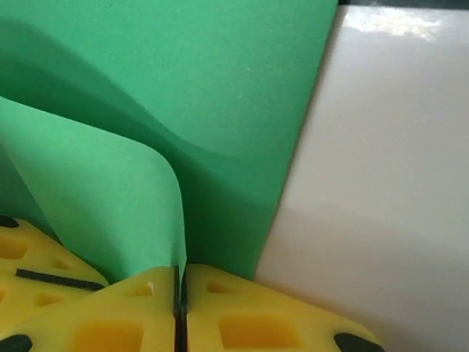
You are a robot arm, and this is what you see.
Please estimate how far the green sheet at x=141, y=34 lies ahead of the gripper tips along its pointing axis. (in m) About 0.016 m, forward only.
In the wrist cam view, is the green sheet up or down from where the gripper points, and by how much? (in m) 0.050 m up in the wrist view.
